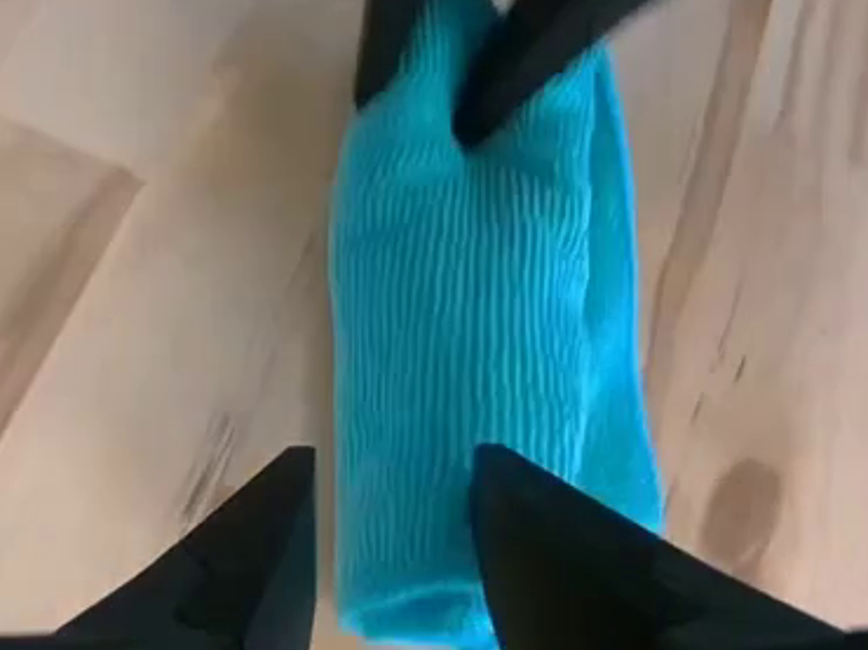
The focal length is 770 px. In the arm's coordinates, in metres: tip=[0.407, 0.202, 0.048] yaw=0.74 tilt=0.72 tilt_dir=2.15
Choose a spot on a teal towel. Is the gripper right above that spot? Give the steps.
Teal towel: at (484, 242)
Spot straight below the gripper: (379, 494)
Gap right in the image ≈ 0.021 m
Gap up in the image ≈ 0.045 m
Image right, in the arm's axes = (cos(yaw), sin(yaw)) = (cos(0.74), sin(0.74)) = (0.738, 0.674)
Image up, in the arm's axes = (-sin(yaw), cos(yaw)) = (-0.674, 0.738)
Move = gap right × image right + gap up × image up = 0.021 × (0.738, 0.674) + 0.045 × (-0.674, 0.738) = (-0.015, 0.047) m
New position = tip + move = (0.407, 0.202) + (-0.015, 0.047) = (0.392, 0.249) m
Length of the move = √((-0.015)² + 0.047²) = 0.049 m
Lined up (within 0.02 m)? 0.049 ≥ 0.02, so no
